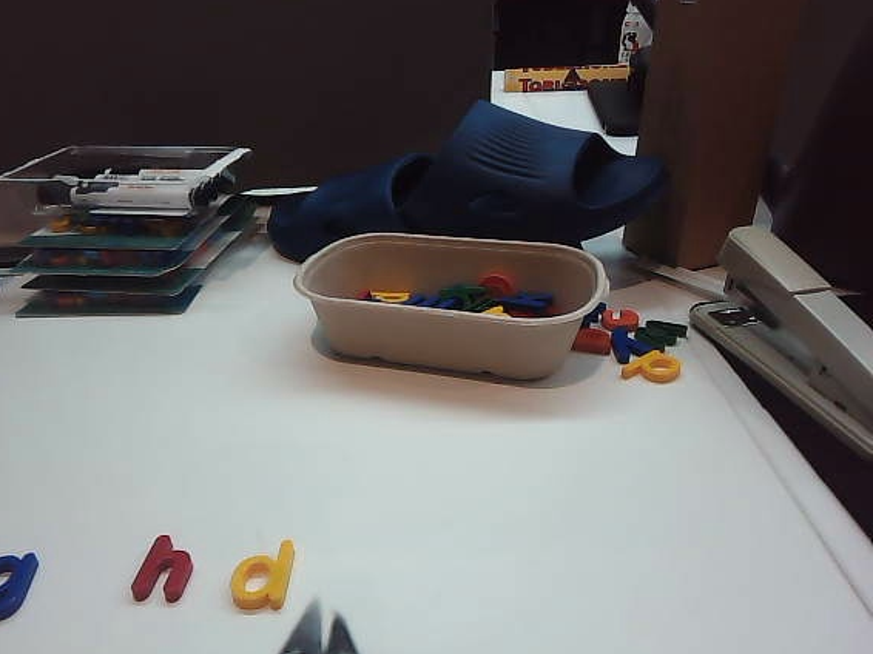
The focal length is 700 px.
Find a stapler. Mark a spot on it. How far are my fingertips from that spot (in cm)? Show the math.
Where the fingertips would meet: at (322, 633), depth ≈ 9.6 cm
Stapler: at (782, 320), depth ≈ 39.1 cm
Forward = object depth − fingertip depth = 39.1 − 9.6 = 29.5 cm
Right of the fingertips ≈ 22.7 cm
Down from the fingertips ≈ -5.9 cm
Distance = √(forward² + right² + down²) = √(29.5² + 22.7² + (-5.9)²) = 37.7 cm
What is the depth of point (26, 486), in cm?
35.7
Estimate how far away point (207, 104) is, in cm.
65.8
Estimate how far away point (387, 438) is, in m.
0.375
